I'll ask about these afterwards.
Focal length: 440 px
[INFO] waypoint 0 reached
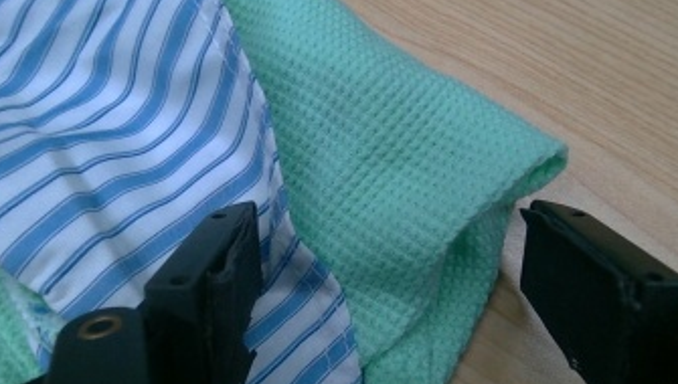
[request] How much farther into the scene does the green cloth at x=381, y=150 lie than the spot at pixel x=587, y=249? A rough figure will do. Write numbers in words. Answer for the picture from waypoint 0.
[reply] Twenty-six millimetres
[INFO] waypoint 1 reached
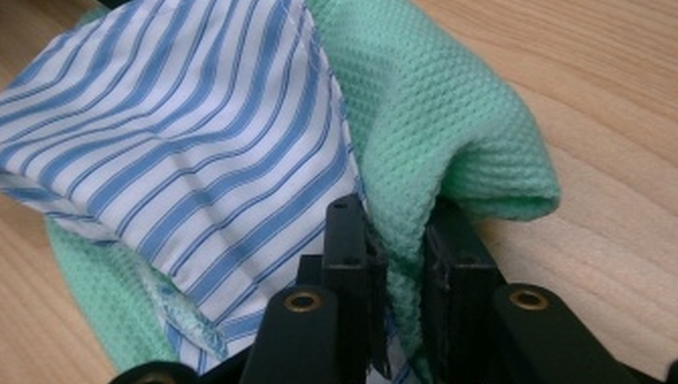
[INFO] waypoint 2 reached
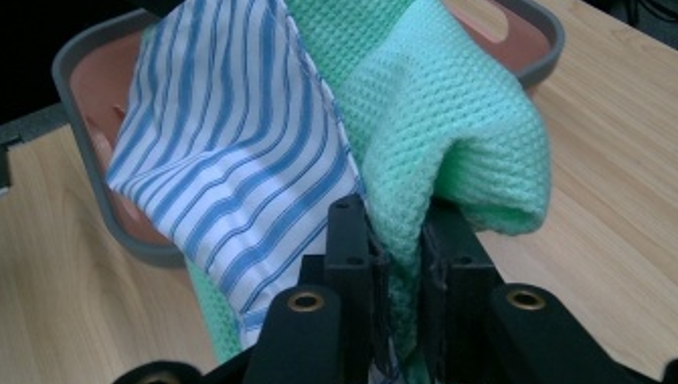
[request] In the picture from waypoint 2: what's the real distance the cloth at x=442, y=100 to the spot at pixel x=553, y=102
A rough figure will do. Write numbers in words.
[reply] Three hundred millimetres
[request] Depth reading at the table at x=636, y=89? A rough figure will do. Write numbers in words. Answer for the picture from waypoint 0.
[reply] One hundred twenty-six millimetres
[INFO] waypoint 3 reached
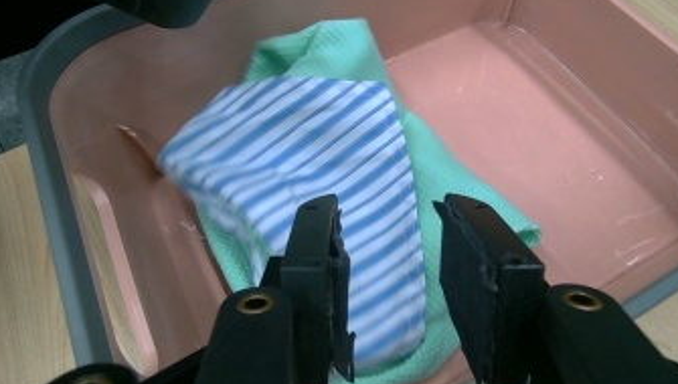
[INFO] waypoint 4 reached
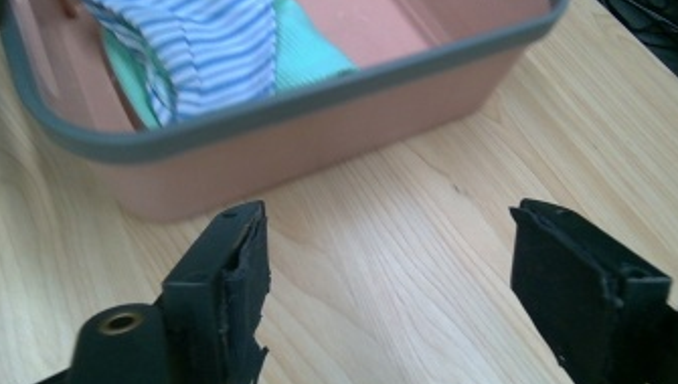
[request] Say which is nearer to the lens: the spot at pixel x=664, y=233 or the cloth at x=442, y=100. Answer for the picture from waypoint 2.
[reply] The cloth at x=442, y=100
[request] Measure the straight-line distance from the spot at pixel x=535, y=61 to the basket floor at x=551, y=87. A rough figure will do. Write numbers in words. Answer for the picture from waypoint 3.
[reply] Twenty-two millimetres
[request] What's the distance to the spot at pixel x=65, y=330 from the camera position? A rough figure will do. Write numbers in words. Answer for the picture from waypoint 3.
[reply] Two hundred ten millimetres
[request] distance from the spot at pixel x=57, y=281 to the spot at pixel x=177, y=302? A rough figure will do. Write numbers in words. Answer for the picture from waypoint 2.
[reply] Eighty-four millimetres
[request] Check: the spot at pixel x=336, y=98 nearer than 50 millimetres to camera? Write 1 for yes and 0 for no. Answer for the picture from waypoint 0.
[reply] 0
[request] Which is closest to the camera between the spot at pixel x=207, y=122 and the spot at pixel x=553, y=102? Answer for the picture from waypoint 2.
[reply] The spot at pixel x=207, y=122
